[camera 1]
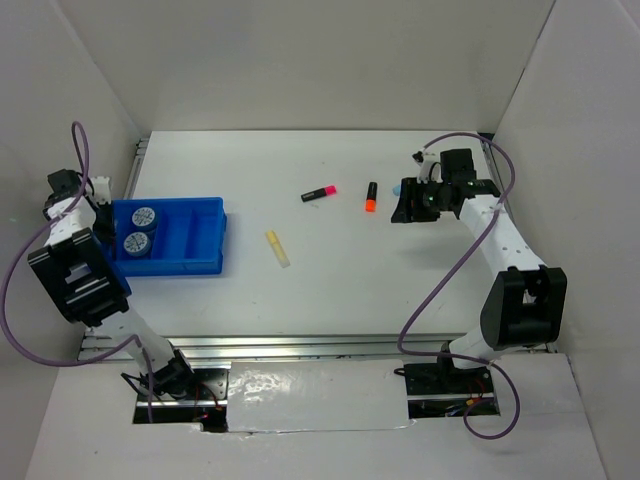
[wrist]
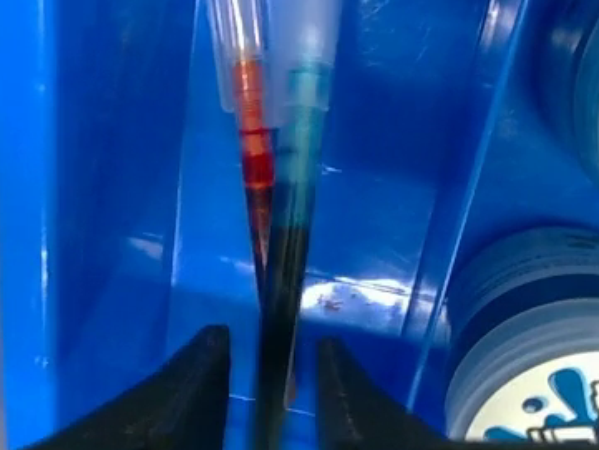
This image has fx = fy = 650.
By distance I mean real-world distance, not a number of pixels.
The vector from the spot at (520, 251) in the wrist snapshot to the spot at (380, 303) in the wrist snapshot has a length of 0.049 m.
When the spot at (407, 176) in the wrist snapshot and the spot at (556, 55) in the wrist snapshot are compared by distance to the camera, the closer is the spot at (556, 55) in the wrist snapshot.
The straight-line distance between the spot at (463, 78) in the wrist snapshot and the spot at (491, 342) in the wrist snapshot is 0.076 m.
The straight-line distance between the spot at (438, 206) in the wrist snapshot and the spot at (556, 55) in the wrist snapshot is 0.056 m.
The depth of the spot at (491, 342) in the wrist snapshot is 0.144 m.
